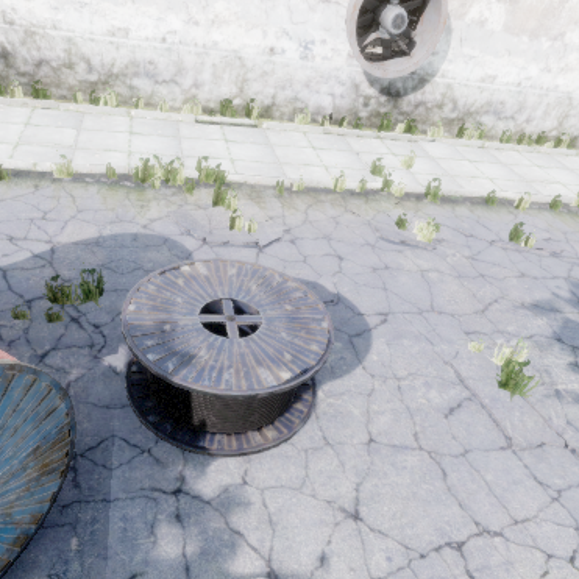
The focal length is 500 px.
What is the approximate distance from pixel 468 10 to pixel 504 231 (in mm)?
5991

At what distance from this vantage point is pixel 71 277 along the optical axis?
254 inches

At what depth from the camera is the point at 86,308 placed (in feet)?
19.7

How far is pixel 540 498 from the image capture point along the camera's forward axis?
16.0 feet

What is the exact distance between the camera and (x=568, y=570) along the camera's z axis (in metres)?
4.27

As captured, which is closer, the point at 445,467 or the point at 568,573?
the point at 568,573

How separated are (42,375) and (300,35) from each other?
11073 mm

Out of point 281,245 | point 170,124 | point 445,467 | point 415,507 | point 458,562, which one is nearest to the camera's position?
point 458,562

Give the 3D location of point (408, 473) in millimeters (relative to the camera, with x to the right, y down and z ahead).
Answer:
(1169, 1842, 4825)

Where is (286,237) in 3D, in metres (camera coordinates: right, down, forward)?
(-0.07, -0.79, 8.24)

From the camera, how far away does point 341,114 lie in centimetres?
1329

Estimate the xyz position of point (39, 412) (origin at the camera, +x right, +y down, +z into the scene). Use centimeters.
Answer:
(-163, 81, 312)

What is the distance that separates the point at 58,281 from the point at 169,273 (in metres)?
1.94

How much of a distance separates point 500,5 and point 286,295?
10950 mm

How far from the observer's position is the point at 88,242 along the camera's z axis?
7164 millimetres

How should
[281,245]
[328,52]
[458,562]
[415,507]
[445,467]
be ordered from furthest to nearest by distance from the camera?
[328,52] → [281,245] → [445,467] → [415,507] → [458,562]

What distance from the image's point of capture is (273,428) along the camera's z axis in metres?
4.94

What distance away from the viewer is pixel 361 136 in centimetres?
1301

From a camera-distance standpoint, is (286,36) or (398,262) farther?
(286,36)

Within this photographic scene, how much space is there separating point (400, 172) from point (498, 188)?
233 cm

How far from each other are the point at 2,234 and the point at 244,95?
733cm

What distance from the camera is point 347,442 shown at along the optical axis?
5011 mm

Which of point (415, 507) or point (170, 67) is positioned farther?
point (170, 67)
